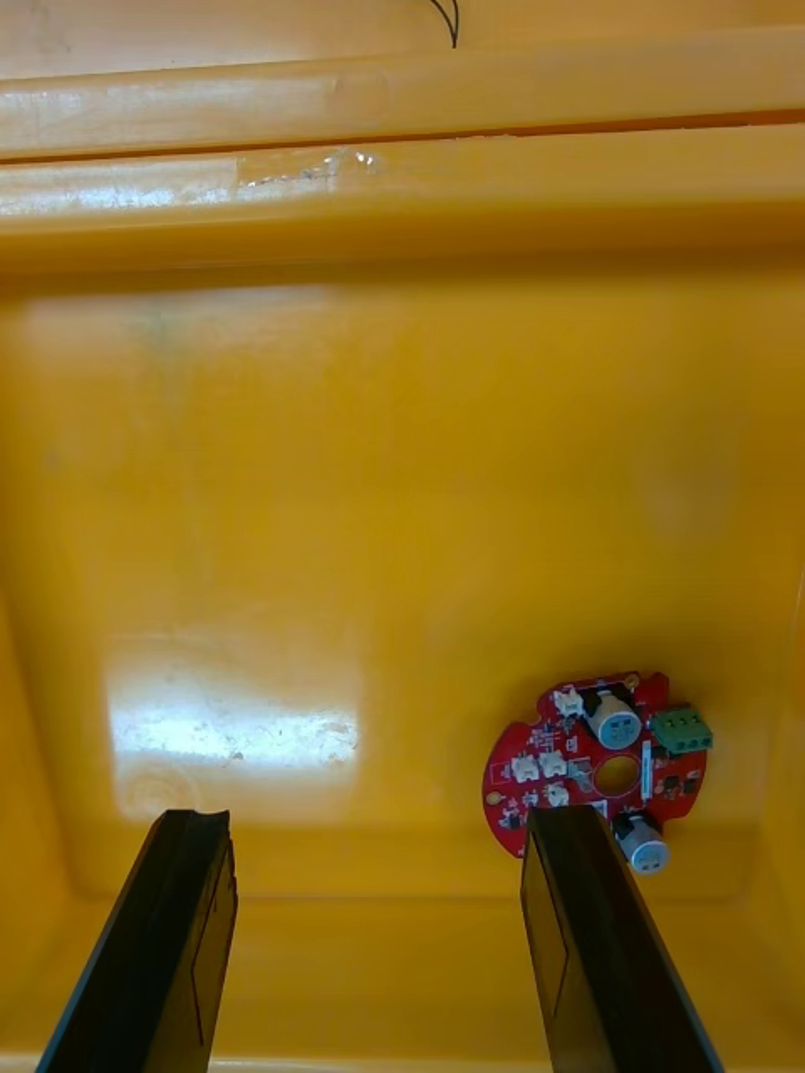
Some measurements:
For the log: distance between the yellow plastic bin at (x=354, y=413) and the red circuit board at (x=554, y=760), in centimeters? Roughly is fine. approximately 15 cm
